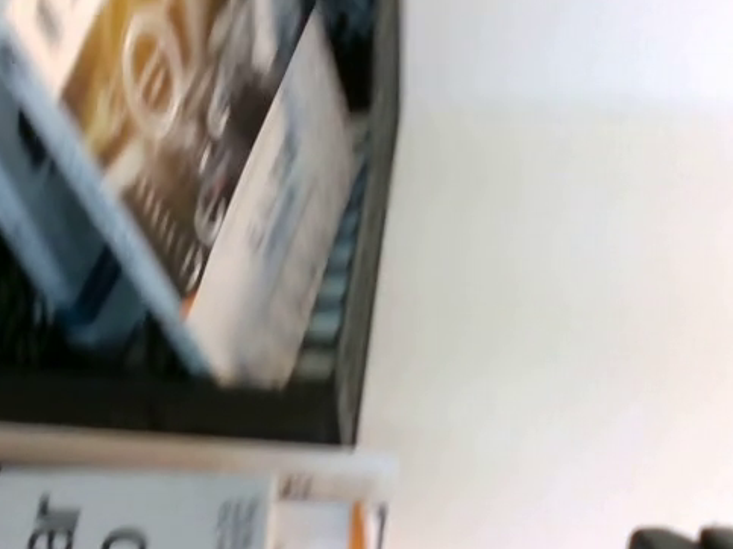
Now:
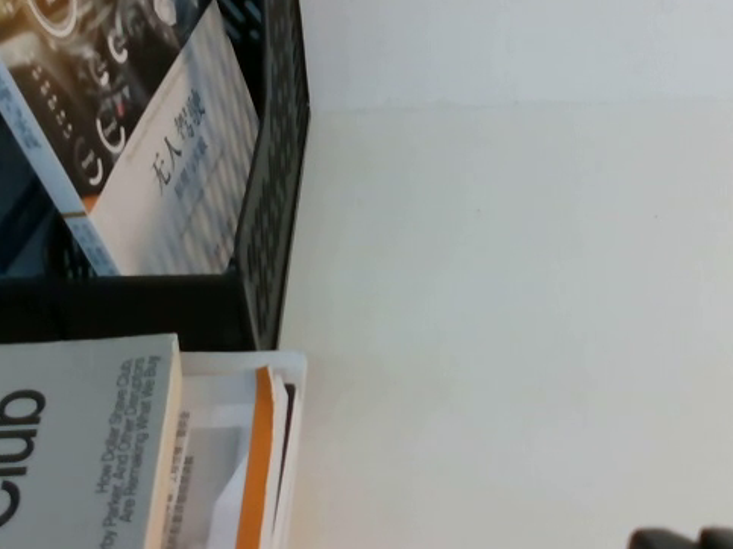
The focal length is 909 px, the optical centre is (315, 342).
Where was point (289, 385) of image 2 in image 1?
[381, 508]
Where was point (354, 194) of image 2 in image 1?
[445, 224]
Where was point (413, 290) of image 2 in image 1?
[505, 349]
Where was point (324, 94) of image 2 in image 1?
[417, 97]
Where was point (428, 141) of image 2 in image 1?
[527, 161]
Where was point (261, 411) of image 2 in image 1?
out of view
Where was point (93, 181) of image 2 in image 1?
[191, 280]
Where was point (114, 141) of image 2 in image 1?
[211, 224]
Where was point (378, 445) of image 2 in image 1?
[463, 533]
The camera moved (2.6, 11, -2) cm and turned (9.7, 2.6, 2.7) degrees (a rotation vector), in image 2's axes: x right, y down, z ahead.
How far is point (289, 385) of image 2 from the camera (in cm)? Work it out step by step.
Same point in image 1: (381, 508)
Lens distortion: small
Corrected for the turn = (381, 508) rotated by (-9.7, -2.6, -2.7) degrees = (353, 671)
Parallax in y = 671 - 385 = 286 px
Pixels from centre = 671 - 342 = 329 px
Depth = (focal length * move down - pixels from centre * move ahead) / parallax = (909 * 11 - 329 * (-2)) / 286 = (9999 - (-658)) / 286 = 10657 / 286 = 37.3 cm
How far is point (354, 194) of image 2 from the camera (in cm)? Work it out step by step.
Same point in image 1: (445, 224)
Lens distortion: small
Corrected for the turn = (445, 224) rotated by (-9.7, -2.6, -2.7) degrees = (400, 374)
Parallax in y = 374 - 194 = 180 px
Pixels from centre = 374 - 342 = 32 px
Depth = (focal length * move down - pixels from centre * move ahead) / parallax = (909 * 11 - 32 * (-2)) / 180 = (9999 - (-64)) / 180 = 10063 / 180 = 55.9 cm
